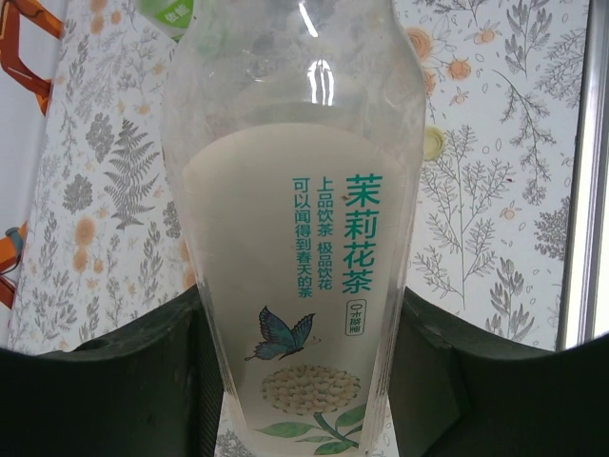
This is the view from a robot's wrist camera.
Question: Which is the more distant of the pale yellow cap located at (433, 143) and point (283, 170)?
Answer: The pale yellow cap located at (433, 143).

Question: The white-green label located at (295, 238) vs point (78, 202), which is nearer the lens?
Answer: The white-green label located at (295, 238).

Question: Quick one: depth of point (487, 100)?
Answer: 13.5 inches.

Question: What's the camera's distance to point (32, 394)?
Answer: 1.6 inches.

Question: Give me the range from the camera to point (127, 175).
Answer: 20.1 inches.

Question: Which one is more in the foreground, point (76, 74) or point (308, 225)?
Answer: Point (308, 225).

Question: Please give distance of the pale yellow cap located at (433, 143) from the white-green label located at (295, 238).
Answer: 12.7 inches.

